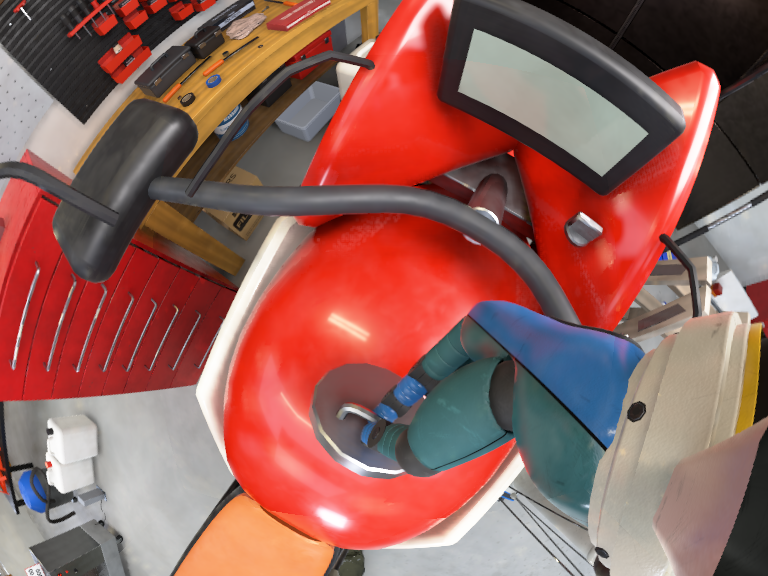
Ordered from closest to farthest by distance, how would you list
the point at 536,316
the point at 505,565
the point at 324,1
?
the point at 536,316 < the point at 324,1 < the point at 505,565

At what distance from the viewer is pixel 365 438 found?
0.145 meters

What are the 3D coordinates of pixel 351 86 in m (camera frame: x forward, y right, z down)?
(0.200, -0.026, -0.162)

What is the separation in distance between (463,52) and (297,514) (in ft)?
1.465

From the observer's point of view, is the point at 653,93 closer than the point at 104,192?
Yes

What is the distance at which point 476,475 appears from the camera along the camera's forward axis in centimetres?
23.5

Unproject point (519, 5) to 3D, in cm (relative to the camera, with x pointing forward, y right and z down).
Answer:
(10.5, 8.1, -16.8)

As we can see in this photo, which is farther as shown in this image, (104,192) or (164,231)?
(164,231)

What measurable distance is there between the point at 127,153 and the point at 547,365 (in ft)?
1.114

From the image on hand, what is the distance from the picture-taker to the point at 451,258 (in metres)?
0.276

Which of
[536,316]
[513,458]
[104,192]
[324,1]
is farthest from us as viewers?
[324,1]

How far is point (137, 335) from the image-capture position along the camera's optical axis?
0.803 m

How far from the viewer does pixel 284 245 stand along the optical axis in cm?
30.9

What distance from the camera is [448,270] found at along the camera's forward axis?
10.66 inches

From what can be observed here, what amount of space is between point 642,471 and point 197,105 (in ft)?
3.997

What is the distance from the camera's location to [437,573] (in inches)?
47.64

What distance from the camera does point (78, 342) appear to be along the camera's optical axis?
0.539 metres

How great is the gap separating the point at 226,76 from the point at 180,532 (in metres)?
2.692

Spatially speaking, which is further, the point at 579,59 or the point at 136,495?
the point at 136,495

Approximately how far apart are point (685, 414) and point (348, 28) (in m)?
2.955

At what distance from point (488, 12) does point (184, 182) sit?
0.264m

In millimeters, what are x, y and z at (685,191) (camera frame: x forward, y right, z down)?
(132, 228, -73)

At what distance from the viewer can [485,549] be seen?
1.244m
